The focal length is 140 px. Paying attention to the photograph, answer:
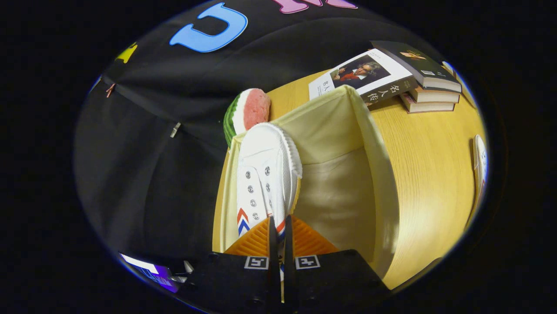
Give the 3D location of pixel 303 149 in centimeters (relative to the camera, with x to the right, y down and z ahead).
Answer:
(3.7, -2.6, 25.0)

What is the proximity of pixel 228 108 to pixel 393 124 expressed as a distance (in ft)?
1.604

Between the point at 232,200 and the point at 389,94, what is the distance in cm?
35.3

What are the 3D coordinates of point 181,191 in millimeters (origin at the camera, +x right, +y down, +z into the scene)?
(-618, 200, 702)

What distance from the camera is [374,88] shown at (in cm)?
19.1

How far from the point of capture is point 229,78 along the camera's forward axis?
1.778ft

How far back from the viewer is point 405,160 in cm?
19.9

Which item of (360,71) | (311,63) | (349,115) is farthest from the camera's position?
(311,63)

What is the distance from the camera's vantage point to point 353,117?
16.7cm

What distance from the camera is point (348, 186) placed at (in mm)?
249

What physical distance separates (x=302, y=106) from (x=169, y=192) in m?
0.886

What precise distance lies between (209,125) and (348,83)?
86.2cm

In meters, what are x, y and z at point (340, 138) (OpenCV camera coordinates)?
(0.094, -0.046, 0.217)

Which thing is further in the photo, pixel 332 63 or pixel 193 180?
pixel 193 180

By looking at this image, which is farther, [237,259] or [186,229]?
[186,229]

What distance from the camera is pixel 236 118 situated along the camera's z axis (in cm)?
38.4

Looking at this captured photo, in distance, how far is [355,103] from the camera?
0.130 m

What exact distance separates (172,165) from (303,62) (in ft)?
3.129

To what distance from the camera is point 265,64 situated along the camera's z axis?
1.587ft

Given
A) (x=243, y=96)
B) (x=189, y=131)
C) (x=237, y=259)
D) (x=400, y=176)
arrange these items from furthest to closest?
(x=189, y=131)
(x=243, y=96)
(x=400, y=176)
(x=237, y=259)

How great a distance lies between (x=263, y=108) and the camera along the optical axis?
432 mm

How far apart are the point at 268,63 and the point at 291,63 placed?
103mm

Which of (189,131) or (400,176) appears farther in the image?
(189,131)
